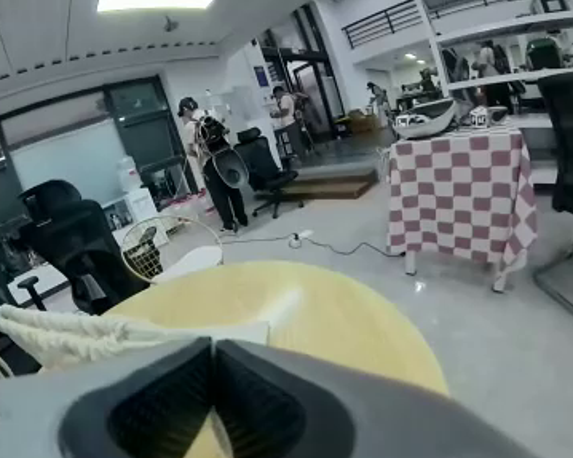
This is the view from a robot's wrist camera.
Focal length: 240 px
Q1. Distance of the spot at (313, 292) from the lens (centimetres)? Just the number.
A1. 40

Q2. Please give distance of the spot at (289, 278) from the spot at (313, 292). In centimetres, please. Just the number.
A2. 6

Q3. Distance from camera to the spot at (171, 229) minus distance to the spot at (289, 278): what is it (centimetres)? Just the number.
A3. 282

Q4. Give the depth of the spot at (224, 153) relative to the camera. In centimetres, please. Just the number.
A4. 256

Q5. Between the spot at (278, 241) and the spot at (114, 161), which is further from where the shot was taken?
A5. spot at (114, 161)

